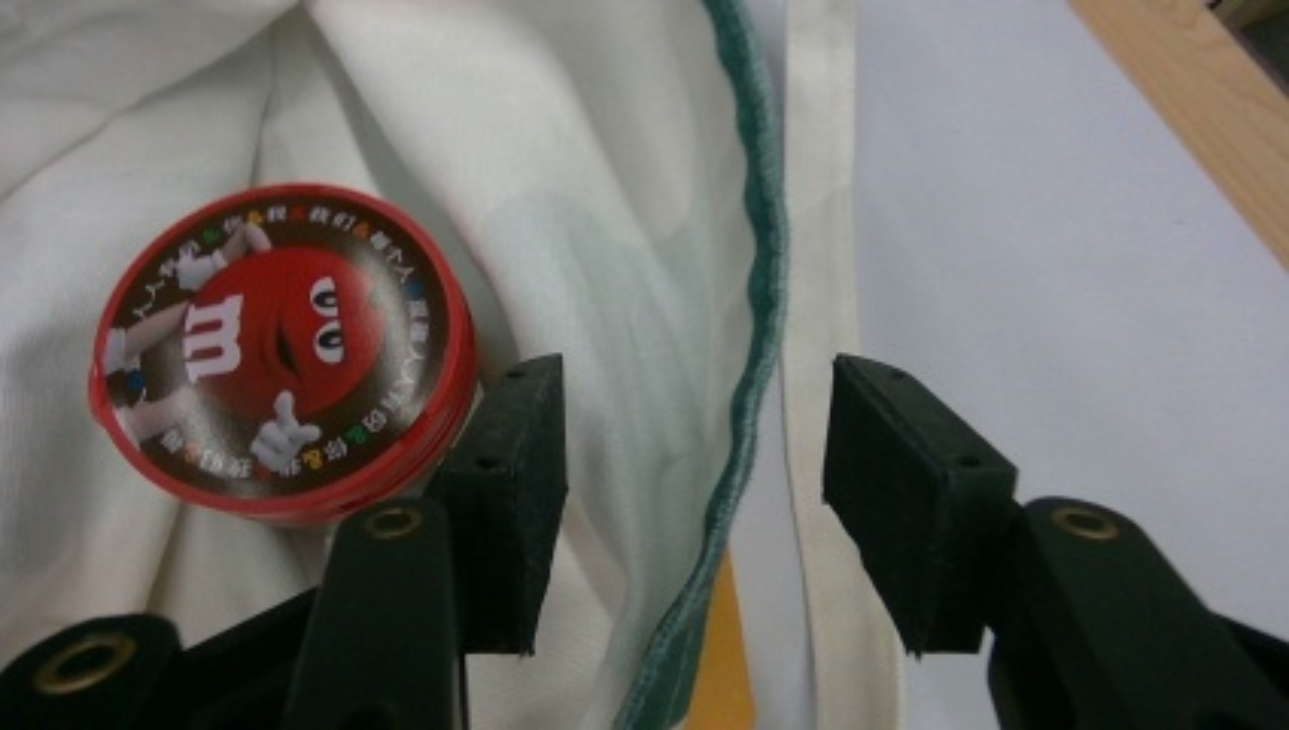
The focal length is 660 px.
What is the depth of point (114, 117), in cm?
18.0
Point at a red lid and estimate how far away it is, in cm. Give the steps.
Location: (284, 369)
Opposite edges: (95, 354), (472, 354)
Size in pixels = 472 − 95 = 377 px
Actual size ≈ 6.4 cm
Distance from the camera = focal length × actual size ÷ size in pixels = 660 × 6.4 ÷ 377 = 11.2 cm
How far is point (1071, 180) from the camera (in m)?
0.239
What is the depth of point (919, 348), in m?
0.211
